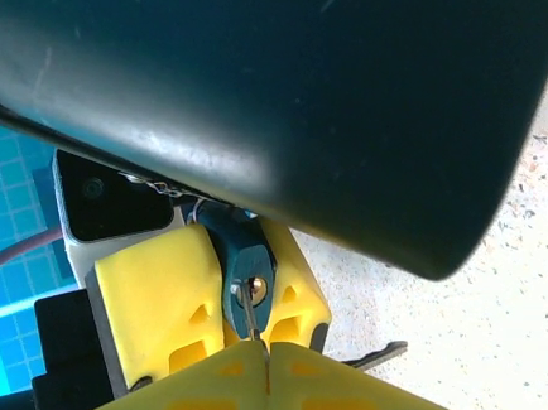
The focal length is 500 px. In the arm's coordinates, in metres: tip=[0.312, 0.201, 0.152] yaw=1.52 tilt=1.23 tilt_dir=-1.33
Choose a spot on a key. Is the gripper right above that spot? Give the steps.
Key: at (251, 321)
Spot straight below the gripper: right of the picture
Offset right in the picture ≈ -0.021 m
Offset up in the picture ≈ -0.017 m
Picture right, in the arm's axes = (cos(yaw), sin(yaw)) = (cos(1.52), sin(1.52)) = (0.051, 0.999)
Picture up, in the arm's axes = (-sin(yaw), cos(yaw)) = (-0.999, 0.051)
Move = offset right * picture right + offset up * picture up = -0.021 * (0.051, 0.999) + (-0.017) * (-0.999, 0.051) = (0.016, -0.022) m
Goal = tip + move = (0.312, 0.201) + (0.016, -0.022) = (0.328, 0.179) m
Distance to move = sqrt(0.016^2 + (-0.022)^2) = 0.027 m
Lined up (within 0.02 m)? 0.027 >= 0.02, so no
